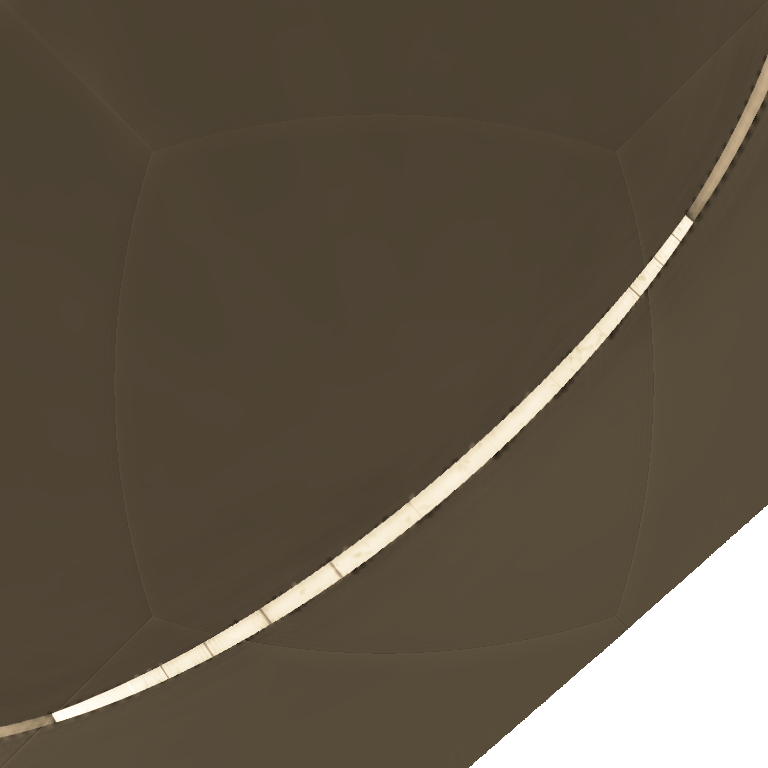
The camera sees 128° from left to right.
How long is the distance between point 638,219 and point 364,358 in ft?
1.170

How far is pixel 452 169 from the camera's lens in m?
0.067

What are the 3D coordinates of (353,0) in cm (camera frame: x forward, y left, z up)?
(2.5, 0.4, 5.2)

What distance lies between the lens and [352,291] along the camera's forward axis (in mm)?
79

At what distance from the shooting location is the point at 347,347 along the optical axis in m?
0.098

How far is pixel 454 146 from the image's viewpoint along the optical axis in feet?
0.199

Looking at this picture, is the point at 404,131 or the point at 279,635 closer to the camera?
the point at 404,131

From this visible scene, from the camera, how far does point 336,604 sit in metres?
0.150

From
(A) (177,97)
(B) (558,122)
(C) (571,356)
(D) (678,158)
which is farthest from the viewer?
(C) (571,356)

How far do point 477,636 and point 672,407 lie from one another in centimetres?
3.2

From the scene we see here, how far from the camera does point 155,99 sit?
2.4 cm

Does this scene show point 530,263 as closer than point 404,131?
No

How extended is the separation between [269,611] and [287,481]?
1.033 m

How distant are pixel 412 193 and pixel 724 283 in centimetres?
6.6

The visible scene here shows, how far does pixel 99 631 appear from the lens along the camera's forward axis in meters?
0.133

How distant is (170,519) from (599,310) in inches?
34.04

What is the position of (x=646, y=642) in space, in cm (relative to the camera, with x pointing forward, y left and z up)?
(65.9, -86.4, -85.1)

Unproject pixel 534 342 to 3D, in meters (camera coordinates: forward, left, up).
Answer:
(0.321, -0.151, 0.042)

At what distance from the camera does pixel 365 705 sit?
22 mm

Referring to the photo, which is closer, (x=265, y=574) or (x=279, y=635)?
(x=279, y=635)

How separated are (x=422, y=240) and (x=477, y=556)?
0.236ft

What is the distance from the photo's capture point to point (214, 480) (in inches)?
4.01

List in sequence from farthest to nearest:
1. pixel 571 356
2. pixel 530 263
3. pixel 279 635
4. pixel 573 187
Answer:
1. pixel 571 356
2. pixel 279 635
3. pixel 530 263
4. pixel 573 187
